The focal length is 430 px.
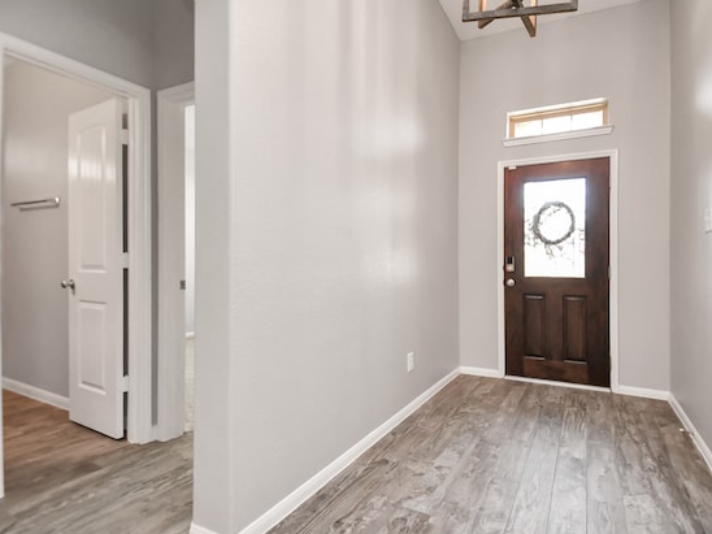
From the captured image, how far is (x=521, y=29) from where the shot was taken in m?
3.97

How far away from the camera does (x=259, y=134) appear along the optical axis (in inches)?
68.5

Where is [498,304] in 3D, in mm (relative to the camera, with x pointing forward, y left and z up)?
(4066, -1370, -362)

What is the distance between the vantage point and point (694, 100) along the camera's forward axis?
260cm

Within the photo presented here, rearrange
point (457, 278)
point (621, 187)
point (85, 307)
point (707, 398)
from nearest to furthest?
point (707, 398) → point (85, 307) → point (621, 187) → point (457, 278)

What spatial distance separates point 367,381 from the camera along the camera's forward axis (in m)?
2.57

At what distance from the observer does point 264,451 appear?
5.89 feet

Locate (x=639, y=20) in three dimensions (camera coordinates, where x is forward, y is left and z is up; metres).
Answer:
(3.51, -2.40, 2.08)

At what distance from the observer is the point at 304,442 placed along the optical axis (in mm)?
2030

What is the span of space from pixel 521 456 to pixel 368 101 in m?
2.25

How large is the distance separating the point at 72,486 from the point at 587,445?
112 inches

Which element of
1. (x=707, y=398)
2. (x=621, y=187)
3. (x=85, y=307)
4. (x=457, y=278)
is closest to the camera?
(x=707, y=398)

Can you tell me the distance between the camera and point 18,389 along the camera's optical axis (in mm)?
3738

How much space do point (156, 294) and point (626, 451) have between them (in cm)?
301

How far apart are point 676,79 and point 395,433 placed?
131 inches

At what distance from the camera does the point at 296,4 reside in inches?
75.8

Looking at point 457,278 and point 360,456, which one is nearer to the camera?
point 360,456

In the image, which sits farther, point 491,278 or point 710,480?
point 491,278

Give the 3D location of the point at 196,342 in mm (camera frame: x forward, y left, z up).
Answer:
(1692, 611, -291)

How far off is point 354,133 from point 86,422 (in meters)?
2.60

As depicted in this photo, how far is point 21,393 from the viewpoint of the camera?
12.2ft

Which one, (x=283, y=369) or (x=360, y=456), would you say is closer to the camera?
(x=283, y=369)

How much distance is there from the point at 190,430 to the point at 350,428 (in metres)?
1.22
